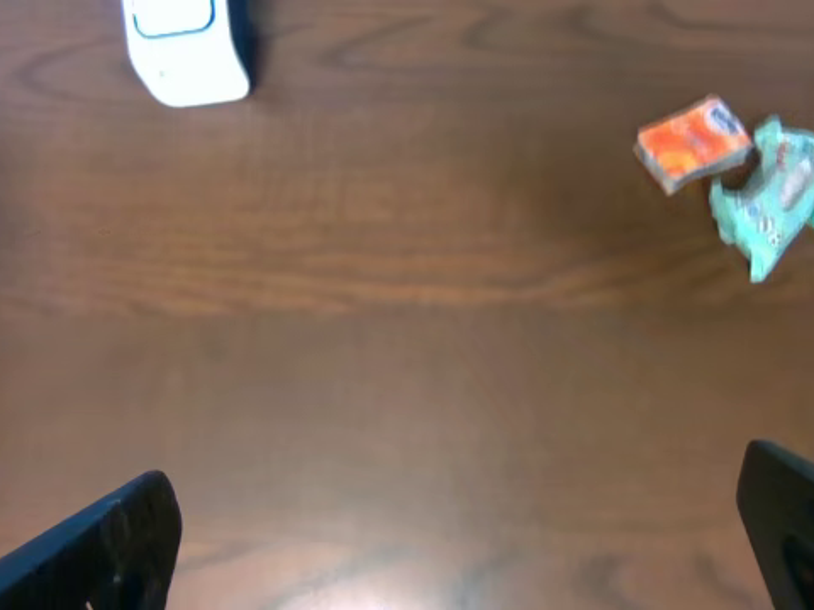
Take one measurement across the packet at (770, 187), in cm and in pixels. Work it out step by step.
Real span ≈ 10.5 cm
Edges: (730, 243), (810, 134)
Span in the image = √((810 − 730)² + (243 − 134)²) = 135 px
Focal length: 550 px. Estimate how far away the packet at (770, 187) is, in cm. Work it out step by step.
Depth = focal length × real span / span in the image = 550 × 10.5 / 135 = 42.8 cm
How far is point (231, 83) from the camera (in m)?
0.493
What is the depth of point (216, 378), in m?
0.444
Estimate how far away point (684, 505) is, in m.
0.388
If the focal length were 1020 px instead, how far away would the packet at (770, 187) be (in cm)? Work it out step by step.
Depth = focal length × real span / span in the image = 1020 × 10.5 / 135 = 79.3 cm
